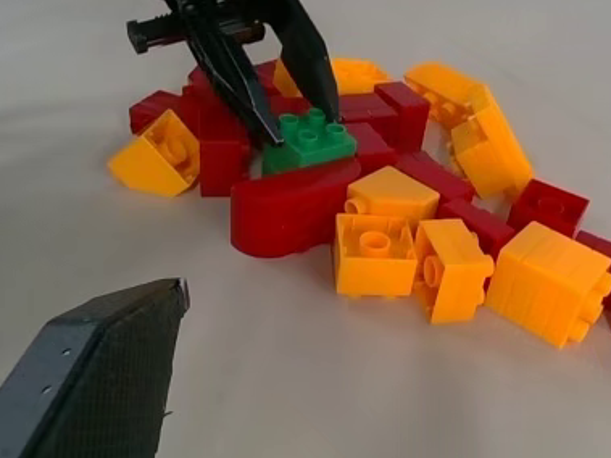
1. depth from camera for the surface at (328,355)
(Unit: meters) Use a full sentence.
The surface at (328,355) has a depth from the camera of 0.231 meters.
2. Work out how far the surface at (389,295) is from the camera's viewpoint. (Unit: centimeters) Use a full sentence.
In camera coordinates, the surface at (389,295) has a depth of 25.7 centimeters.
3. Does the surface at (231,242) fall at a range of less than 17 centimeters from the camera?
No.
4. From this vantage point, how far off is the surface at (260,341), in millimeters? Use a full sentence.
The camera is separated from the surface at (260,341) by 235 millimeters.
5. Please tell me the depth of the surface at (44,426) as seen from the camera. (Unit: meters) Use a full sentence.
The z-distance from the camera to the surface at (44,426) is 0.063 meters.
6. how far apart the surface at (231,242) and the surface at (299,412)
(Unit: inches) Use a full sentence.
The distance from the surface at (231,242) to the surface at (299,412) is 3.6 inches.
